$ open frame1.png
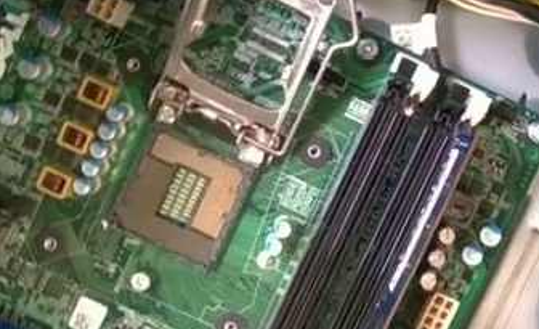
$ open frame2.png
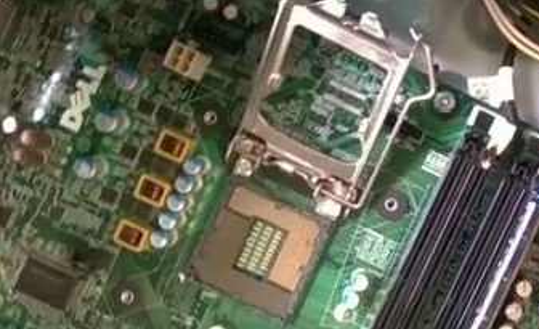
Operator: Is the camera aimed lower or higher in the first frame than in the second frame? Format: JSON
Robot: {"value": "lower"}
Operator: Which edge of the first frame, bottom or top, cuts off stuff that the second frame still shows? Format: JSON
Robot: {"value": "top"}
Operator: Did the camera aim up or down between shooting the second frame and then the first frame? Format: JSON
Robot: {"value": "down"}
